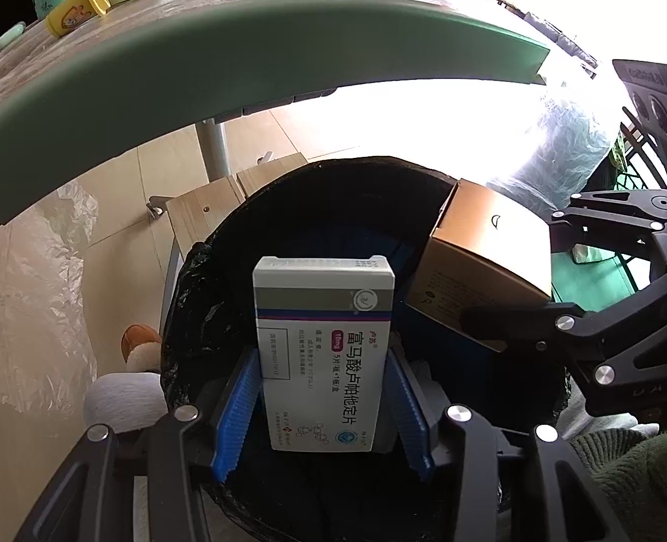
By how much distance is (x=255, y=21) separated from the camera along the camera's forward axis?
0.206 ft

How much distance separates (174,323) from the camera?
13.0 centimetres

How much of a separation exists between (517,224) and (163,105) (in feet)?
0.545

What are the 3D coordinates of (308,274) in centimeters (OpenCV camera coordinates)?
(-0.8, 0.1, 10.4)

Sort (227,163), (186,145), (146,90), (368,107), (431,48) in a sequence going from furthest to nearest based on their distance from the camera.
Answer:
(368,107), (186,145), (227,163), (431,48), (146,90)

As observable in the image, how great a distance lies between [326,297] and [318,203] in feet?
0.314

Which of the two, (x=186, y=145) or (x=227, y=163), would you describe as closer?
(x=227, y=163)

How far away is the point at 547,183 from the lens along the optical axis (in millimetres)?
348

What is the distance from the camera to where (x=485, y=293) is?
0.445 feet

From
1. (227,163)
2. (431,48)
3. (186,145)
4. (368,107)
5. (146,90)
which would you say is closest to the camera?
(146,90)

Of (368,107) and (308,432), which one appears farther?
(368,107)

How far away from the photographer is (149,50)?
54 millimetres

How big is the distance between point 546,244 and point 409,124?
129.8 cm

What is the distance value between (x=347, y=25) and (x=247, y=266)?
13.6 cm

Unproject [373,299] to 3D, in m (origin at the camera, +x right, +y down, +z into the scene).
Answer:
(0.014, 0.010, 0.104)

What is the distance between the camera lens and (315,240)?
0.636ft

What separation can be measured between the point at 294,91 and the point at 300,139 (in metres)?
1.126

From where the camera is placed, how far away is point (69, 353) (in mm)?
277

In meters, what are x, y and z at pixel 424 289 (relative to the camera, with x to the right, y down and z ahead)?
(0.048, 0.009, 0.157)

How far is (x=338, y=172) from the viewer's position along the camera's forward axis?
0.179 metres

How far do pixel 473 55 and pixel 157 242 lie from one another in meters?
0.945

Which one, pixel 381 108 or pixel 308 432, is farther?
pixel 381 108

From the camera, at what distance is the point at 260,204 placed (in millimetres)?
171
